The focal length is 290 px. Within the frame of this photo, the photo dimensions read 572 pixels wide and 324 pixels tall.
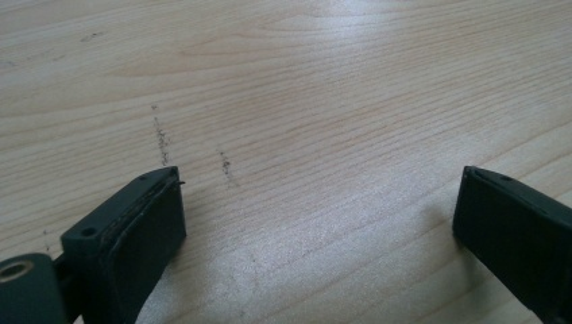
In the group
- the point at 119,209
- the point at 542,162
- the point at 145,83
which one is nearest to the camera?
the point at 119,209

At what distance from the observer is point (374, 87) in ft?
0.41

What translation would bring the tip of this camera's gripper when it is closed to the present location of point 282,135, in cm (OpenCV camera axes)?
(-1.1, -1.8, 0.1)

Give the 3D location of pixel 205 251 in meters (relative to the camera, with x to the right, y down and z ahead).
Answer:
(-0.026, 0.029, 0.095)

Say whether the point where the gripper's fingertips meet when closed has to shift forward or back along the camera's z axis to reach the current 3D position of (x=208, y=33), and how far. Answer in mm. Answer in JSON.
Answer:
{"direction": "forward", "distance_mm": 28}

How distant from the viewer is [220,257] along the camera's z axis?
9.4 centimetres

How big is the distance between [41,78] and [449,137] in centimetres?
17.6

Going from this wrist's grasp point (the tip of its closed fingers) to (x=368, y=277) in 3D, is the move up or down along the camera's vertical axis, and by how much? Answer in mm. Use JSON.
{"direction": "down", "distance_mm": 28}

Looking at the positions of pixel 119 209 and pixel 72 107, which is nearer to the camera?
pixel 119 209

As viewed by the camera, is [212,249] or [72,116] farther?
[72,116]

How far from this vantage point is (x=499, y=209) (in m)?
0.07

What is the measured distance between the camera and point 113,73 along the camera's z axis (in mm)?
131

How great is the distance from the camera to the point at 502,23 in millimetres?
141

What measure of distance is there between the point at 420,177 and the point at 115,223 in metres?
0.10

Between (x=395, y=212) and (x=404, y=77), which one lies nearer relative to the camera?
(x=395, y=212)

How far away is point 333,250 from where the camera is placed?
0.09 meters

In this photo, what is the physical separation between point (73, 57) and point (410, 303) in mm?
172

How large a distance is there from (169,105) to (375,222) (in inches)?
3.67

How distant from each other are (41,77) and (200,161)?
0.291ft

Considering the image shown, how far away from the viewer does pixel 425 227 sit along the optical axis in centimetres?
9.7

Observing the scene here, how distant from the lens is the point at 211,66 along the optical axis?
13.2 centimetres

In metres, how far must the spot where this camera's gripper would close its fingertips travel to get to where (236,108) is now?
0.04

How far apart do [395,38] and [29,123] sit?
0.16 metres

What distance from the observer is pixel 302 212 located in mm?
100

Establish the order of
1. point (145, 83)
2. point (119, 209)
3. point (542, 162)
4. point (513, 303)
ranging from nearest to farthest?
1. point (119, 209)
2. point (513, 303)
3. point (542, 162)
4. point (145, 83)

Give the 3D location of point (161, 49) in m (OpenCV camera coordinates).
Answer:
(-0.059, -0.053, 0.137)

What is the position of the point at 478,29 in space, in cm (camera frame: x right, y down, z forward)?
(9.2, -6.4, 14.0)
